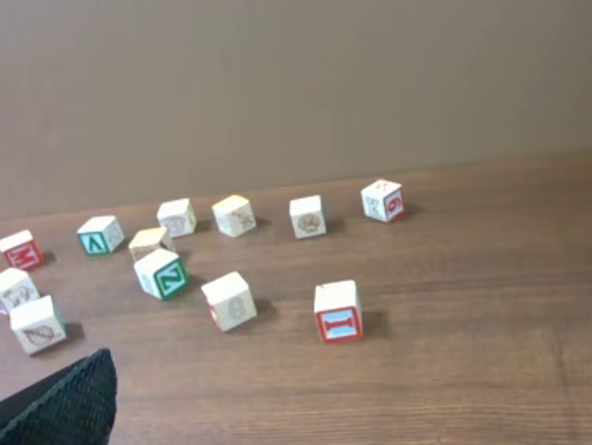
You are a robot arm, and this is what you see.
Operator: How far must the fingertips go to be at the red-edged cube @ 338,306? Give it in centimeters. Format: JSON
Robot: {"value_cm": 28.5}
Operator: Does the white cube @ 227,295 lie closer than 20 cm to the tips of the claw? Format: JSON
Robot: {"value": false}
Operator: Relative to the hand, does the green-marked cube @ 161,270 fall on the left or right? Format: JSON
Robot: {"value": "left"}
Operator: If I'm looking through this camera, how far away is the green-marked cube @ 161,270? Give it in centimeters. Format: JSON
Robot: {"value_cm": 46.5}
